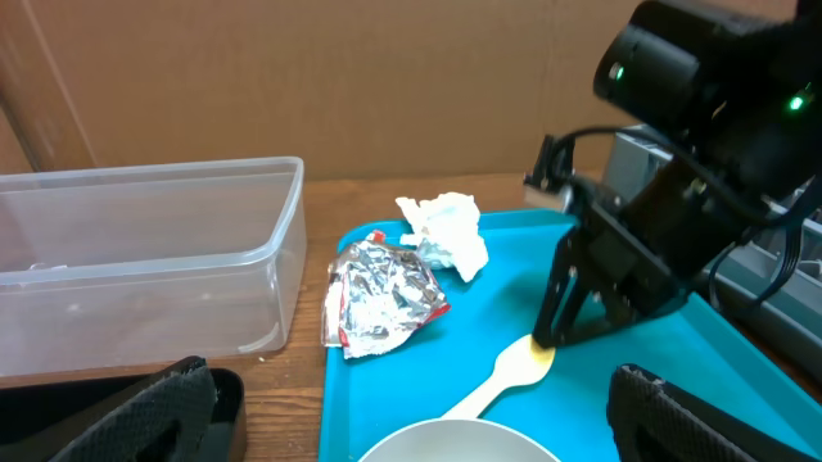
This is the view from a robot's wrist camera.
The vertical direction in the picture that takes the teal tray seen at (392, 390) to the crinkled silver-and-red foil wrapper is up.
Decreasing the gripper's distance from the teal tray seen at (392, 390) requires a lateral move to the left.
The crinkled silver-and-red foil wrapper is, relative to the gripper in this image, on the left.
